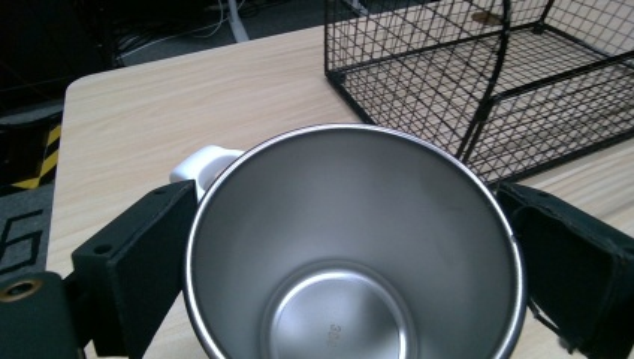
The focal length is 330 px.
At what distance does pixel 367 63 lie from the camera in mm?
373

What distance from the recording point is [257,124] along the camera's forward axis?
30.9 centimetres

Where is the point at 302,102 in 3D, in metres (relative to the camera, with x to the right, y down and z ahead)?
(-0.015, -0.079, 0.331)

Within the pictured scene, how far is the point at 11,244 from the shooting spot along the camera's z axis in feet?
2.981

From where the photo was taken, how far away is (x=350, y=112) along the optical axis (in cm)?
32.0

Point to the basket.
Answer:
[462,83]

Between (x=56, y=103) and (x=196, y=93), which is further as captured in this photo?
(x=56, y=103)

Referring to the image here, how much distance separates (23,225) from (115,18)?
4.348 ft

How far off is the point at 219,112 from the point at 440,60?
261 millimetres

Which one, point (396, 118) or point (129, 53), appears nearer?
point (396, 118)

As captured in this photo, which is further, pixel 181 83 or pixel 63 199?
pixel 181 83

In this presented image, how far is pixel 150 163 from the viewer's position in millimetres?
276

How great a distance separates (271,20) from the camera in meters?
1.994

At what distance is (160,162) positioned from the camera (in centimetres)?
27.7

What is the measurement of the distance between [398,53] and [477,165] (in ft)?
0.627

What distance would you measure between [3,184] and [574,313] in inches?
56.48

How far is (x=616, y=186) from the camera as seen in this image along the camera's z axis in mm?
255

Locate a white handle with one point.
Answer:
(201, 162)

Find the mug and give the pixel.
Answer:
(352, 298)

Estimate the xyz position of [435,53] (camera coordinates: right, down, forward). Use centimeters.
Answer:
(14.4, -15.4, 39.2)
